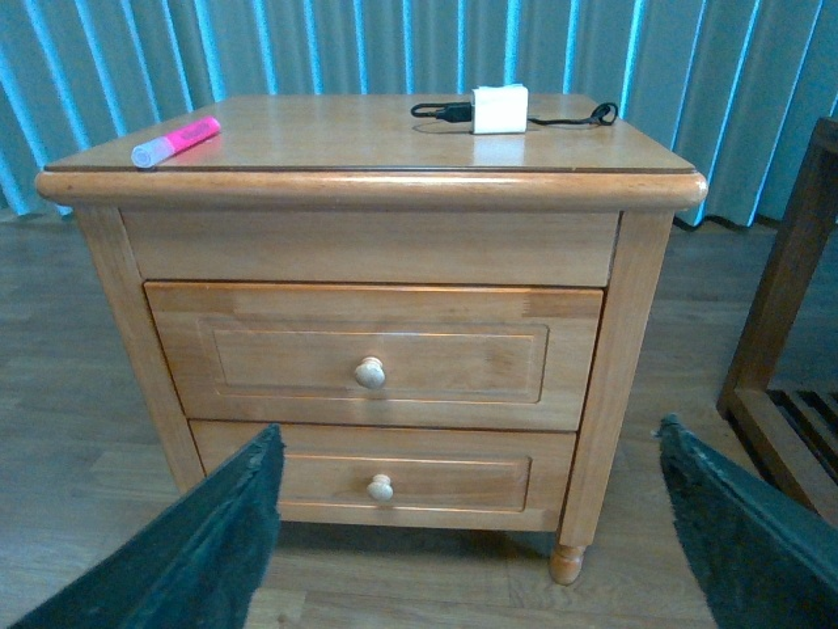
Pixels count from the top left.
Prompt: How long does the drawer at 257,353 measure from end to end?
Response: 364 millimetres

